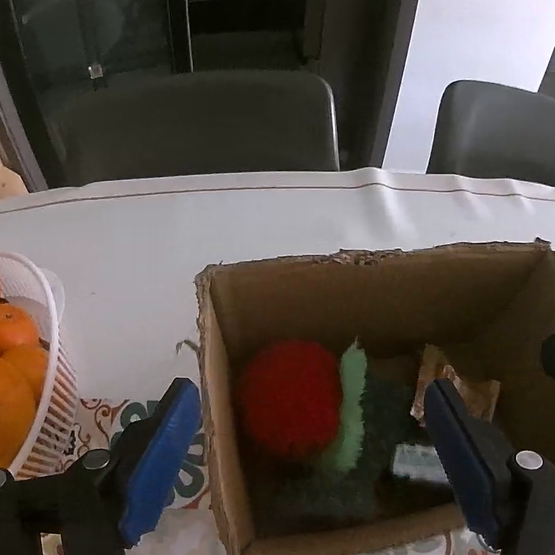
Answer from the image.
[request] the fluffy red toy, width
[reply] roughly 6.3 centimeters
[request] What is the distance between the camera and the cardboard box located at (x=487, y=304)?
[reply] roughly 28.2 centimeters
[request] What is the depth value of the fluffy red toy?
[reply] roughly 22.5 centimeters
